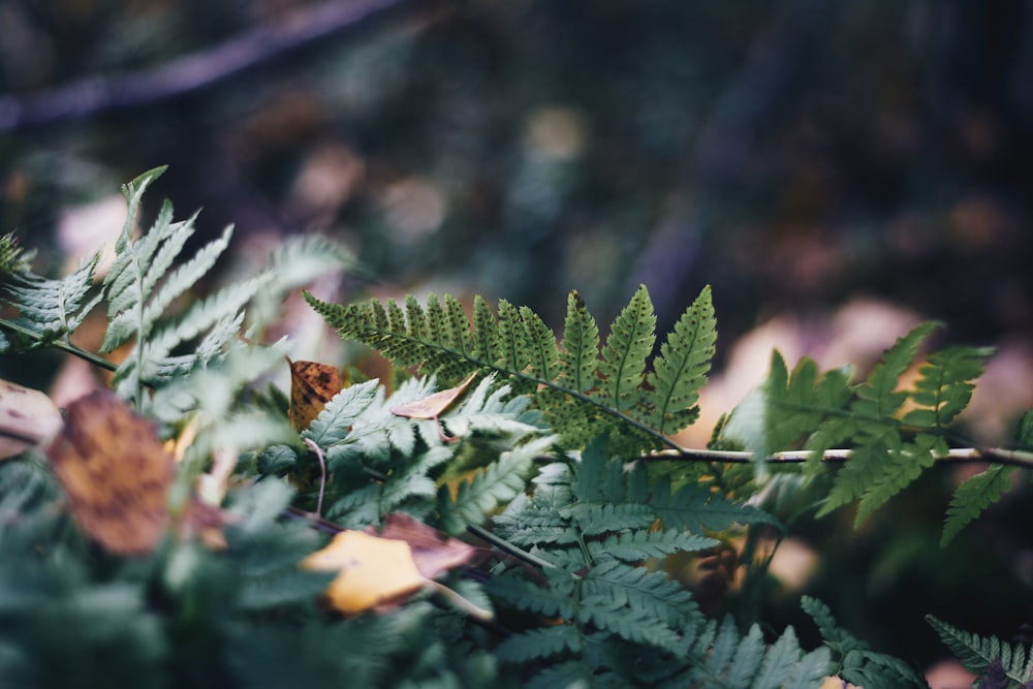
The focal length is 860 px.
Nearer to camera: the fern leaflet at x=551, y=364, or the orange-brown leaf at x=113, y=473? Answer: The orange-brown leaf.
Quick one: depth of point x=493, y=339? Round it. Write numbers in words. Answer: Eleven inches.
depth of the curled dead leaf at x=390, y=566
Round it. Write numbers in words. Answer: Nine inches.
Using depth, how far is the curled dead leaf at x=390, y=566 from the fern leaflet at x=551, y=364? Round it. Write numbers in words. Answer: Four inches.
